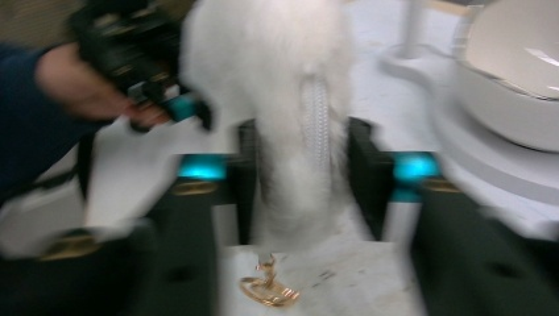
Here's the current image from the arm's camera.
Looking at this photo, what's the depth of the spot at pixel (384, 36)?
It's about 394 millimetres away.
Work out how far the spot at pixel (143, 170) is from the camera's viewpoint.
The depth is 293 millimetres.
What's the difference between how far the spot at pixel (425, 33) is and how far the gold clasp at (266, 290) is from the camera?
It's 198 millimetres deeper.
